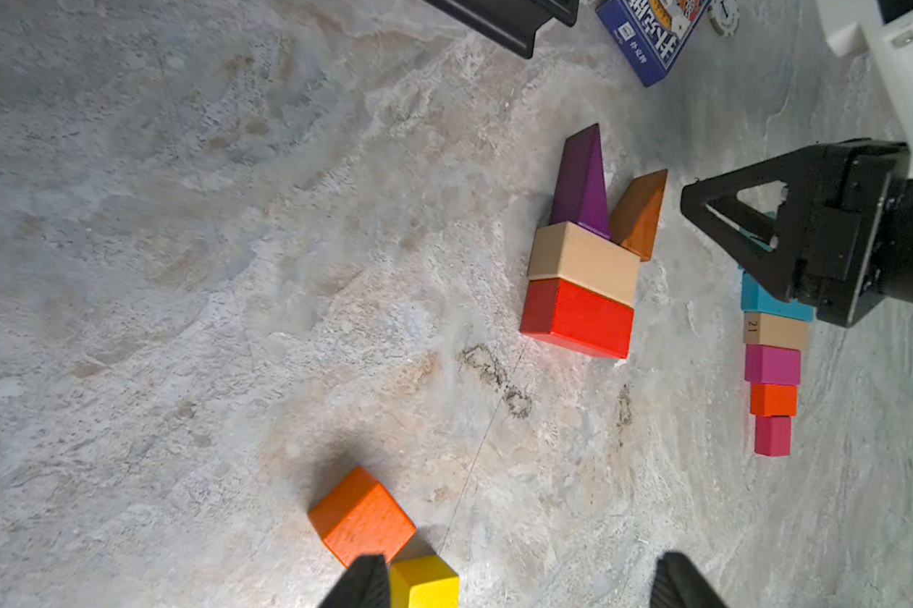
If this scene were split into depth-ordered layers for compositing, would the layer for the yellow cube near 424,597 sit below the layer for the small chip near 722,18?
Answer: no
Which side of the small chip near 722,18 is the yellow cube near 424,597 not on, right or left?
Answer: right
Treating the image as a 2D array with row 0 at the bottom, is the yellow cube near 424,597 in a lower-numbered row than the small chip near 722,18?
Answer: yes
After exchanging the positions of the yellow cube near 424,597 and the small chip near 722,18, would the camera see the small chip near 722,18 as the nearer of the two?
Answer: yes
If something were placed exactly halfway between the yellow cube near 424,597 and the small chip near 722,18, would it appear to the left of the yellow cube near 424,597?
Answer: no
After turning this image 90 degrees to the left, is the blue card box near 654,3 in the bottom or top half?
Answer: top
